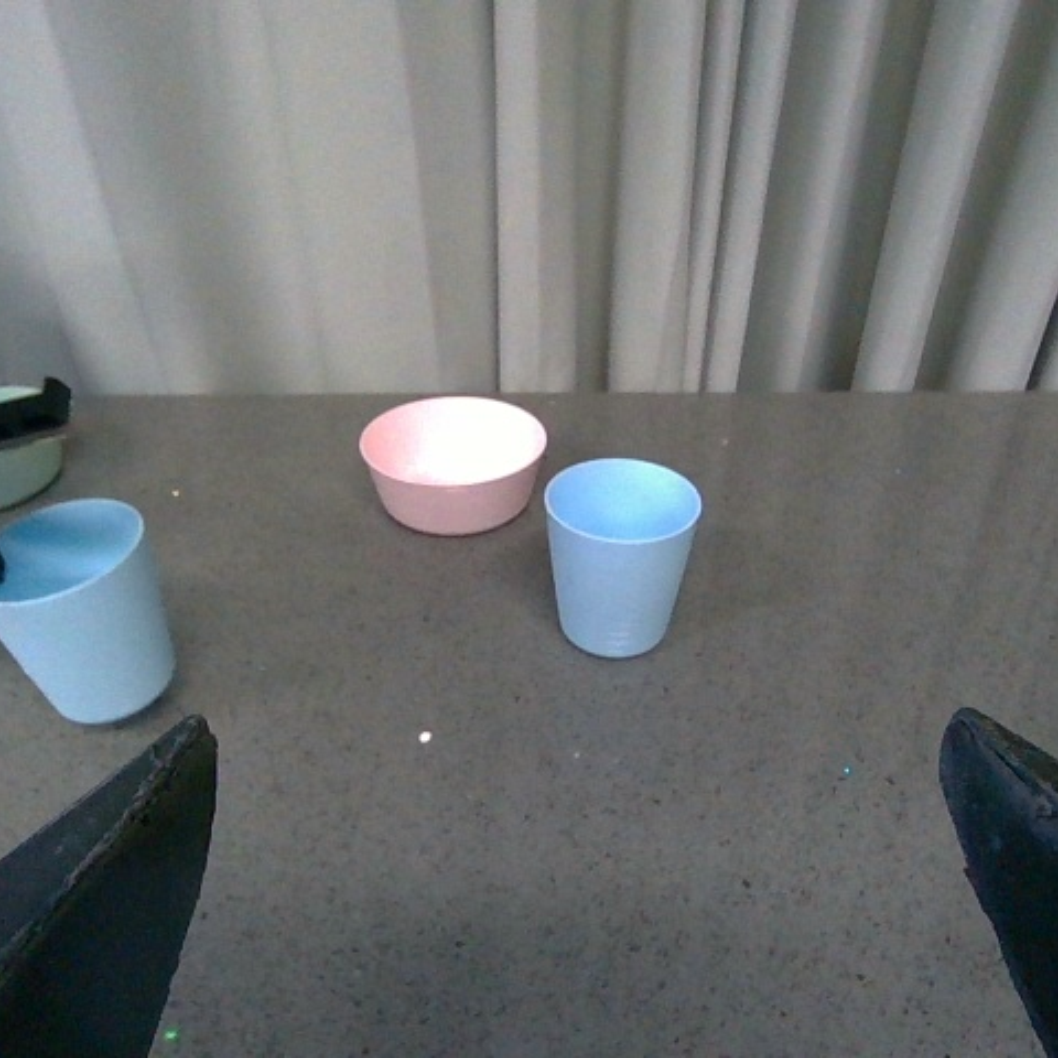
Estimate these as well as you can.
- Tell me the width of the held cup located at <80, 607> in the real world. (in centimetres)
- 7.3 cm
- Where along the depth axis is the held cup located at <80, 607>, counting from the camera, in centimetres?
- 35.7 cm
